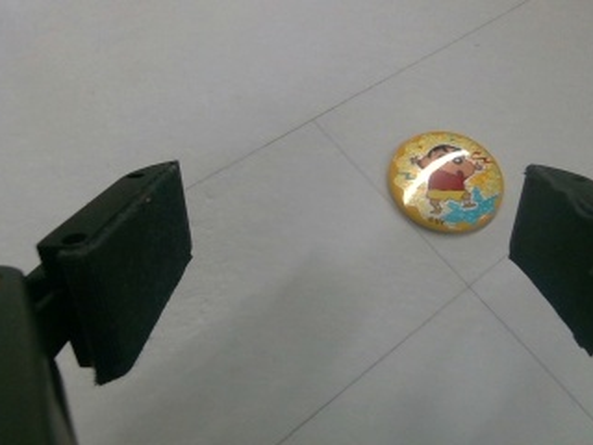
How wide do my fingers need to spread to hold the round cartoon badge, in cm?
About 4.3 centimetres across.

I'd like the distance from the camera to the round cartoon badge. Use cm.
Maybe 15.4 centimetres.

